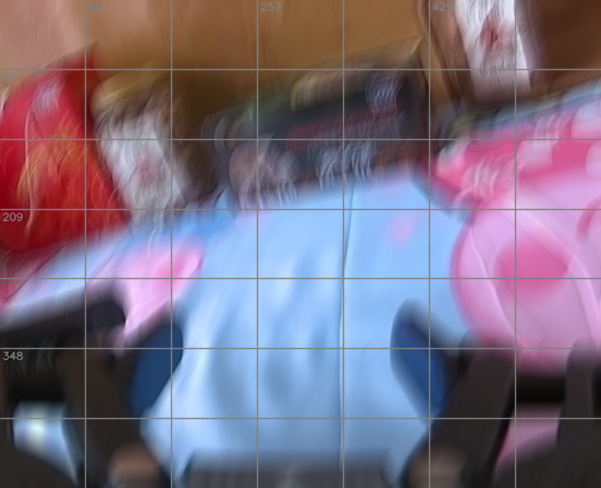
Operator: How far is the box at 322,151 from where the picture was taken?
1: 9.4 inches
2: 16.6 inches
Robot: 2
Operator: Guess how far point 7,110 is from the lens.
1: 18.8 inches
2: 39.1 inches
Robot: 1
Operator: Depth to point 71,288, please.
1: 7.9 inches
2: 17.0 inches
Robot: 2
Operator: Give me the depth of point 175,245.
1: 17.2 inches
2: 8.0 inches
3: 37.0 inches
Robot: 1
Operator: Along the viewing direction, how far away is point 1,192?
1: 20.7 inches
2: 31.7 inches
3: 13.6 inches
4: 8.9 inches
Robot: 1
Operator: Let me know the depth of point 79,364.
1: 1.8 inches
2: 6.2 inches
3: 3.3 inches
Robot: 3
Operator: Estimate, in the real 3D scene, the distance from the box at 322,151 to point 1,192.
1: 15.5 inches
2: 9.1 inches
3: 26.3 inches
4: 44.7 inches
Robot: 1
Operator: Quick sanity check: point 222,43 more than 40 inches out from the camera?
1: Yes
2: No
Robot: 2
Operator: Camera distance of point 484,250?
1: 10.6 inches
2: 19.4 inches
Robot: 1
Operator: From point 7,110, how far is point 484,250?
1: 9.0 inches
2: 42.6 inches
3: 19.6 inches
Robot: 3
